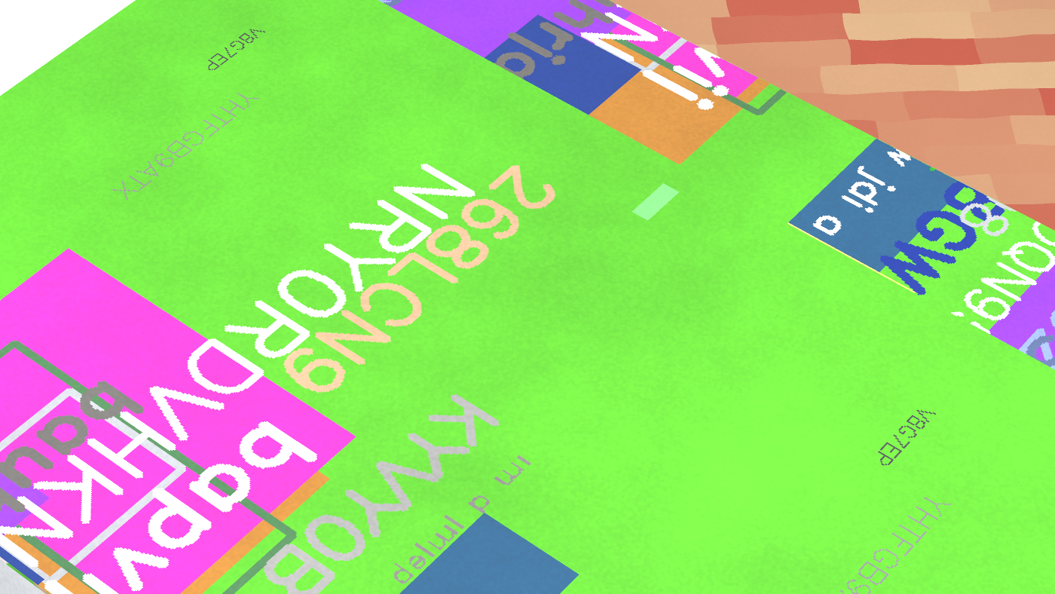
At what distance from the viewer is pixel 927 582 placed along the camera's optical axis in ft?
1.28

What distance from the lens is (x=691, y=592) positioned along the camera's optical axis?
390 mm

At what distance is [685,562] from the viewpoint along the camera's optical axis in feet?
1.29

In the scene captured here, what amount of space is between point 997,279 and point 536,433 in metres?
0.09

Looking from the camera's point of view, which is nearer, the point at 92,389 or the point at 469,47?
the point at 92,389

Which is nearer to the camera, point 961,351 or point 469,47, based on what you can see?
point 961,351

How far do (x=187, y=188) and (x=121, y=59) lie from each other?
3.9 cm

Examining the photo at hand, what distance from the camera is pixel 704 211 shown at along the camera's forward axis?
0.45 meters

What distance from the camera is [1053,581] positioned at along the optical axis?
1.282ft

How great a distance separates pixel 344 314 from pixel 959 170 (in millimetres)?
137

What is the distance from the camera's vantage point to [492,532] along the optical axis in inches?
15.70

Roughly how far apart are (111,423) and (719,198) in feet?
0.39

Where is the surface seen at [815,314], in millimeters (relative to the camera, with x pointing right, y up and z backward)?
(50, -3, -430)

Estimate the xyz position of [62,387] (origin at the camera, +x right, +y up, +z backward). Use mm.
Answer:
(-79, -15, -421)

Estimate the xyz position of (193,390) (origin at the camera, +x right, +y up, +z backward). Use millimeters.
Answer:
(-57, -16, -420)

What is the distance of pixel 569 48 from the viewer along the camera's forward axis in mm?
479

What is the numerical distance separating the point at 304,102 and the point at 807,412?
4.68 inches

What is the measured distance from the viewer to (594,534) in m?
0.40

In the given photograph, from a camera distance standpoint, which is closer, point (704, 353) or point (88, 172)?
point (704, 353)

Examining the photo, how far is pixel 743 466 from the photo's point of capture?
1.337 ft
